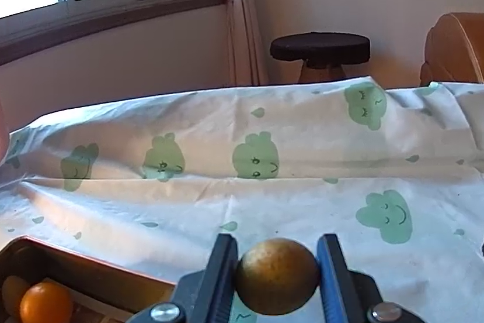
Q1. Is the round brownish-yellow fruit seen at (x=277, y=276)'s width under 1 centimetre? True or false?
A1. false

Q2. Which one is deeper in the image, the round brownish-yellow fruit seen at (x=277, y=276) or the dark tray seen at (x=100, y=264)?
A2. The dark tray is the more distant one.

